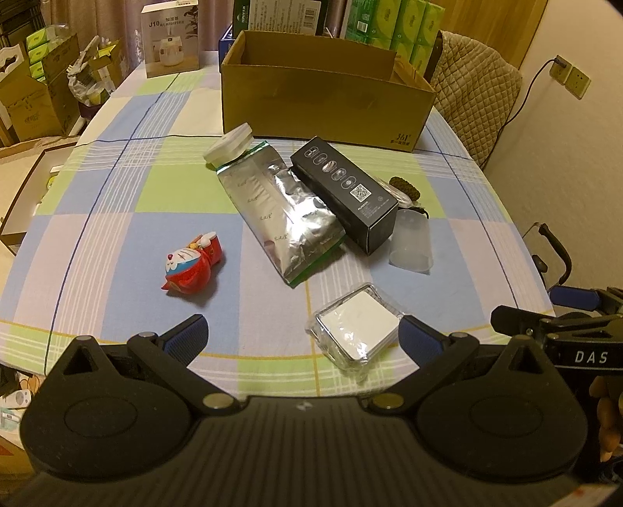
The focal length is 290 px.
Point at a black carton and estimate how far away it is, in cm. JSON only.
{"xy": [366, 210], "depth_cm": 27.4}
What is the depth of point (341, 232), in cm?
30.8
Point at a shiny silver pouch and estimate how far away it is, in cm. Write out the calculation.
Position in the image: (288, 218)
Endpoints: (251, 230), (310, 191)
Size in pixels = √((310 - 251)² + (230 - 191)²) = 71 px
Real size ≈ 7.9 cm
Distance = focal length · real size / size in pixels = 290 · 7.9 / 71 = 32.3 cm
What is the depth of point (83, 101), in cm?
81.2
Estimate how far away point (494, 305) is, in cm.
32.0
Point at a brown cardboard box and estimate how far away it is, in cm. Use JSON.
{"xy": [291, 85], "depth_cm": 36.9}
